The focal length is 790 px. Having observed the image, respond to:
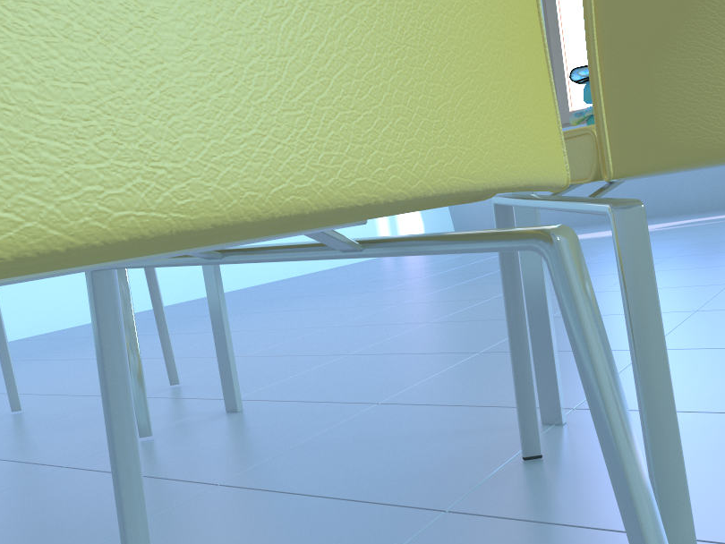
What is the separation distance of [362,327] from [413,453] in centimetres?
123

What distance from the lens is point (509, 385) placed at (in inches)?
53.9

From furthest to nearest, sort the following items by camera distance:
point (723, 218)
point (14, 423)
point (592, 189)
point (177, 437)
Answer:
point (592, 189) > point (723, 218) > point (14, 423) > point (177, 437)

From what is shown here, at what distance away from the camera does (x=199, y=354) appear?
2.25 metres

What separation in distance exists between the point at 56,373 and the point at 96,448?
1032 mm

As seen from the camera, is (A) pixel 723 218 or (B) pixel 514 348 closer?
(B) pixel 514 348

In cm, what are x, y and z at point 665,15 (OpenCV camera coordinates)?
(20, -17, 53)

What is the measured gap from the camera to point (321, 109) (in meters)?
0.20

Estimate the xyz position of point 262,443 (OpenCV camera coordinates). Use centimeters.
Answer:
(-16, 27, 123)

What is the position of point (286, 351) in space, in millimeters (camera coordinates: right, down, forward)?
(-199, 208, 2085)

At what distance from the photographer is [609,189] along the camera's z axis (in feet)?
2.17

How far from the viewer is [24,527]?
1009 mm

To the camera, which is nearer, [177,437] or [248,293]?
[177,437]

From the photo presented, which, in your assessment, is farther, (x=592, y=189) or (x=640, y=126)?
(x=592, y=189)

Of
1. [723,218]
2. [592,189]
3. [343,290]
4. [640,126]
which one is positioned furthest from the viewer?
[592,189]

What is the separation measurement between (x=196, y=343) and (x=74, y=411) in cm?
80

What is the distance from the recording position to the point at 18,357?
2.82m

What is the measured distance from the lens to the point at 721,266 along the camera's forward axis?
2485 millimetres

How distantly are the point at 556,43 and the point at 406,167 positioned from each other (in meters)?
5.84

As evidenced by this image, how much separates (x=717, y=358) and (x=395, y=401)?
55cm

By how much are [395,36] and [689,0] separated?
383 millimetres

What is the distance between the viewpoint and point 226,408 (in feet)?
4.87

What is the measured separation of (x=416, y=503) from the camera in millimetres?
894
